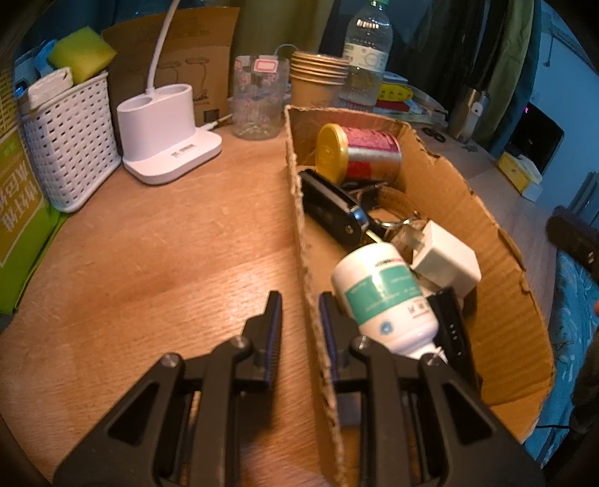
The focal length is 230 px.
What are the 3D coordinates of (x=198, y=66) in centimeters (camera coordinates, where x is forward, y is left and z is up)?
(19.7, 11.9, 21.1)

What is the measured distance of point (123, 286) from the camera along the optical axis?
0.119m

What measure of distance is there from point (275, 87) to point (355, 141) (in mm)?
123

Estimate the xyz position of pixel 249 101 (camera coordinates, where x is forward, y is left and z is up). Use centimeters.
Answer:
(21.9, 5.3, 15.7)

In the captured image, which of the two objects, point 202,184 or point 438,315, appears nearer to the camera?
point 438,315

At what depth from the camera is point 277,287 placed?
0.460 ft

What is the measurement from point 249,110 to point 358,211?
0.596 ft

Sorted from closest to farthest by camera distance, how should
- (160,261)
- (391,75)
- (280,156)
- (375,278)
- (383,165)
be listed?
(375,278)
(160,261)
(383,165)
(280,156)
(391,75)

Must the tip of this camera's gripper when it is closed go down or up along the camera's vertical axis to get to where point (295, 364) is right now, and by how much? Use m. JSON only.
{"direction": "down", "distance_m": 0.031}

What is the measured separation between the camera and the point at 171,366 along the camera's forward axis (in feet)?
0.201

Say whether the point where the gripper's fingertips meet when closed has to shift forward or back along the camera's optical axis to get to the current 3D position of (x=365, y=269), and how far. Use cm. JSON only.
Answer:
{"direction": "back", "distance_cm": 2.6}

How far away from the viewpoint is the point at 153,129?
175mm

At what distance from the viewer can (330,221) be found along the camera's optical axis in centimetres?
16.0

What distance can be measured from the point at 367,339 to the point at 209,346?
0.083m

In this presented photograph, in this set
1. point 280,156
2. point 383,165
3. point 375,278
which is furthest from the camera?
point 280,156

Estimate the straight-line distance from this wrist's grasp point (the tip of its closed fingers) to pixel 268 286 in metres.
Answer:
0.022

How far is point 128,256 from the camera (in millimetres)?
134

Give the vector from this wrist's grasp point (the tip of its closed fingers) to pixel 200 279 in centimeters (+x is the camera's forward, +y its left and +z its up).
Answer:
(0.4, 6.1, 1.2)

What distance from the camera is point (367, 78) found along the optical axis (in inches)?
9.43

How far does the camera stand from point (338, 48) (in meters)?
0.376

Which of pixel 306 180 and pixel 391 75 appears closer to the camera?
pixel 306 180

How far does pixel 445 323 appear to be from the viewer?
99mm

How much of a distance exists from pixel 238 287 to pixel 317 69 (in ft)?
0.790

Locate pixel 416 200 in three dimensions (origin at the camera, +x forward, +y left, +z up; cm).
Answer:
(18.8, -10.9, 3.8)

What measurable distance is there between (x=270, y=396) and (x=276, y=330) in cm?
4.3
